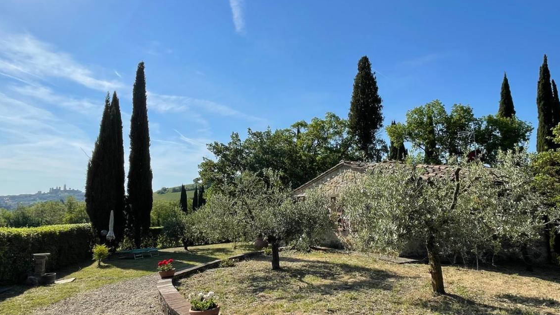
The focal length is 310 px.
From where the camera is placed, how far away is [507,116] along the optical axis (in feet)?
103

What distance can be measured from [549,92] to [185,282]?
19.1m

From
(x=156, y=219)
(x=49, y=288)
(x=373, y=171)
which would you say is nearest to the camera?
(x=373, y=171)

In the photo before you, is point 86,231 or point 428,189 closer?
point 428,189

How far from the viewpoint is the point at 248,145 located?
26339 millimetres

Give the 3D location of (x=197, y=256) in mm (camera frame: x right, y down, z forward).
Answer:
(-4193, 5038, 15597)

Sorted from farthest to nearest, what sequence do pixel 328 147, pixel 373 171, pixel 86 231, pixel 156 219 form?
pixel 156 219
pixel 328 147
pixel 86 231
pixel 373 171

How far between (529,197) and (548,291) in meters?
2.68

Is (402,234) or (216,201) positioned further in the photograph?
(216,201)

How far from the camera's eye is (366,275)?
31.1ft

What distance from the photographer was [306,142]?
3335cm

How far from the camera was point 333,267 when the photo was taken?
1098cm

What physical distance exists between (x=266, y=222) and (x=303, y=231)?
4.15 feet

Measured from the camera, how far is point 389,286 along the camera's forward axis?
7.94m

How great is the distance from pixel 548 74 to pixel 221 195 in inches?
695

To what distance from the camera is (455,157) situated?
723 centimetres

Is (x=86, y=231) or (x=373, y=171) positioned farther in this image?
(x=86, y=231)

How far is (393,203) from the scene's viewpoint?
6.22 meters

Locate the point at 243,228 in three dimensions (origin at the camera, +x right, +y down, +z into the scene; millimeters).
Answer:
(-1340, 2644, 11448)

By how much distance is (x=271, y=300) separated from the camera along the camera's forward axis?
6.95 metres

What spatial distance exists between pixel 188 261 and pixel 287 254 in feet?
15.2

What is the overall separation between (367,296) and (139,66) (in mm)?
19636

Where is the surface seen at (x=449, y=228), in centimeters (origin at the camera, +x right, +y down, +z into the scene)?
(356, 150, 639)
